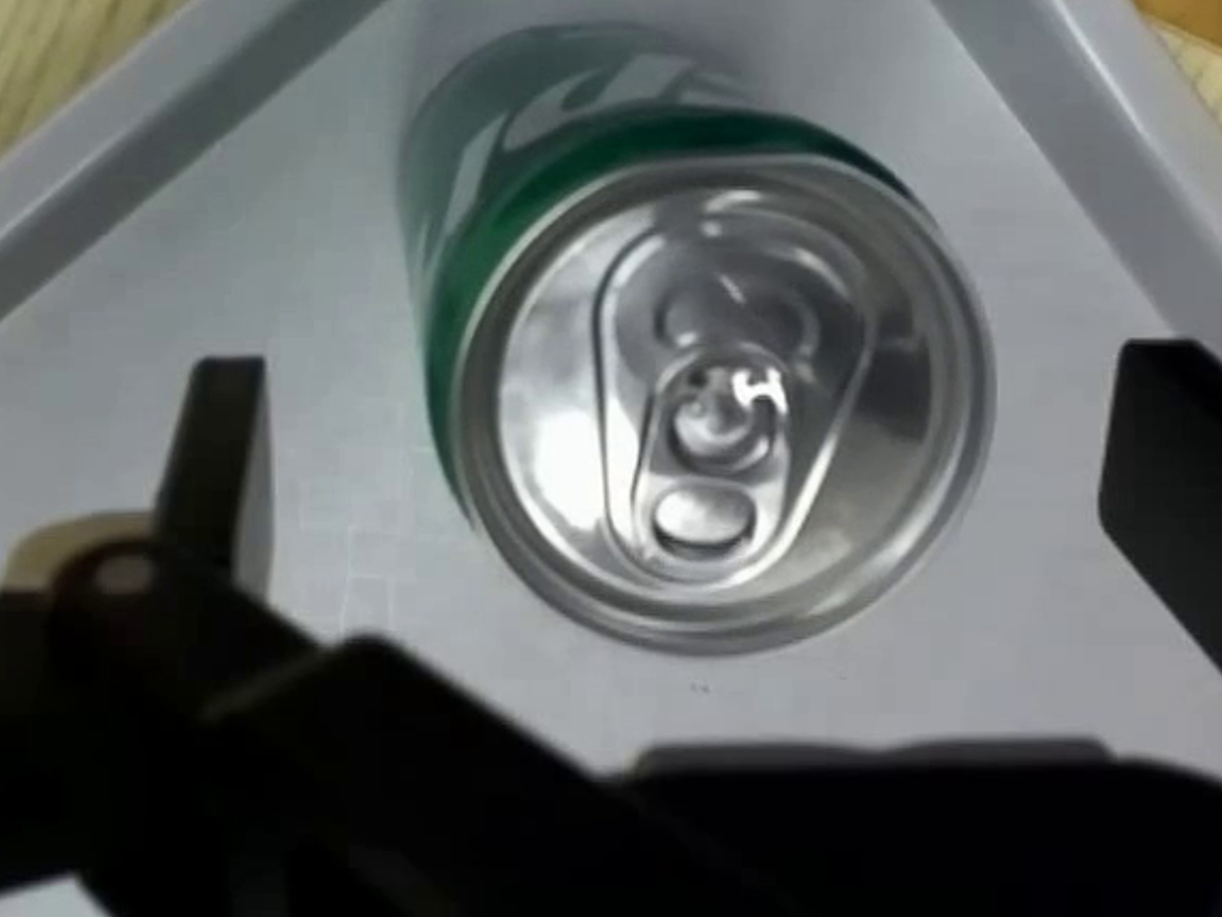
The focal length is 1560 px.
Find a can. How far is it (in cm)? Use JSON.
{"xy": [699, 313], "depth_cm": 15.2}
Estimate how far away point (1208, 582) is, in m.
0.141
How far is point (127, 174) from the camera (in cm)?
24.5
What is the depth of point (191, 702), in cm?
9.7
